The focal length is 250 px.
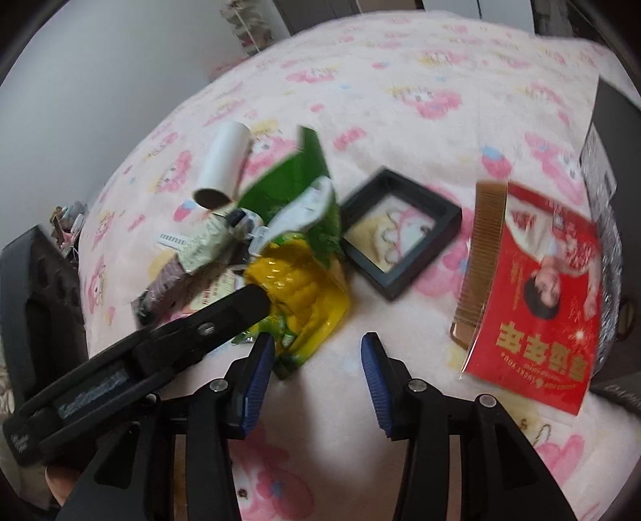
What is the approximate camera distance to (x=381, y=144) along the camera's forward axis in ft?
0.61

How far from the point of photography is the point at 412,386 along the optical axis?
0.247 feet

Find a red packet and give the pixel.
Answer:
[537, 297]

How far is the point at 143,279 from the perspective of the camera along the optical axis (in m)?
0.20

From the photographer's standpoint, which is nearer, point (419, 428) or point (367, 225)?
point (419, 428)

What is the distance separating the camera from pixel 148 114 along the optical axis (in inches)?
49.86

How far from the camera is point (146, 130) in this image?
1318 mm

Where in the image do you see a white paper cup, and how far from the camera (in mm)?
[224, 164], 216 mm

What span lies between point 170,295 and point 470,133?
294mm

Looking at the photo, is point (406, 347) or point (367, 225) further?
point (367, 225)

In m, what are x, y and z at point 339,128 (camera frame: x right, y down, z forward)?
(0.022, -0.144, 0.214)

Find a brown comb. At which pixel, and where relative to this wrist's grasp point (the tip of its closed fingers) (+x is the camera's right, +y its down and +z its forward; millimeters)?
(481, 249), offset (96, -51, -7)

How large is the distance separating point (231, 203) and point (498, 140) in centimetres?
25.5

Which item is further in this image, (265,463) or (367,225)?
(367,225)

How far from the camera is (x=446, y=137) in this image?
6.60 inches

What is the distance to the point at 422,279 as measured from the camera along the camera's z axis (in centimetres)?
13.2

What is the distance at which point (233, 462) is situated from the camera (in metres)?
0.11

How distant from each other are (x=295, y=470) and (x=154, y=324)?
164mm

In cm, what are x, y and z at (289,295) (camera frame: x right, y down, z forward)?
(-1.4, 1.1, 12.4)

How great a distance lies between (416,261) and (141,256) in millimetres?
266
